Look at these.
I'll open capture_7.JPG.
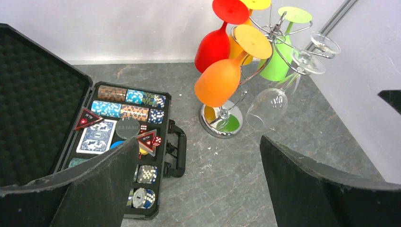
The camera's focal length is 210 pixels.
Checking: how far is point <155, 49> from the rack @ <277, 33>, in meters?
roughly 0.446 m
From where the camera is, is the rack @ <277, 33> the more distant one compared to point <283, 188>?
yes
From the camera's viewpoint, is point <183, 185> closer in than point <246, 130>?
yes
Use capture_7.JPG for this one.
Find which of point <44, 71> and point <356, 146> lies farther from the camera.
Point <356, 146> is the more distant one.
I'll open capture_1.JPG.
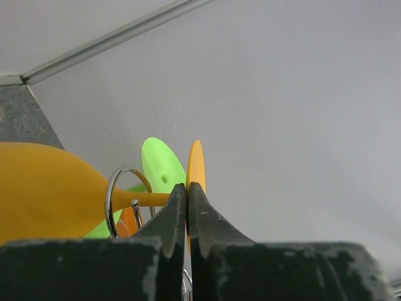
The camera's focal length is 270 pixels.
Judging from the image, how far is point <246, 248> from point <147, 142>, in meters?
Roughly 0.207 m in a straight line.
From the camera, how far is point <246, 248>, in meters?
About 0.033 m from the camera.
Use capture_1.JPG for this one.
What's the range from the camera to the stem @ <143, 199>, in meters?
It's roughly 0.145 m from the lens.
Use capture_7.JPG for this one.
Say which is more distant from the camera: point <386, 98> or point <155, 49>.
Point <155, 49>, by depth.
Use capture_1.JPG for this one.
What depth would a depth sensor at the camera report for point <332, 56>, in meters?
0.692 m or so.
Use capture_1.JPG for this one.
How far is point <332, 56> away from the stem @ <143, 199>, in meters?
The distance is about 0.709 m.
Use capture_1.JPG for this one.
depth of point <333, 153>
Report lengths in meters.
It's 0.768 m away.
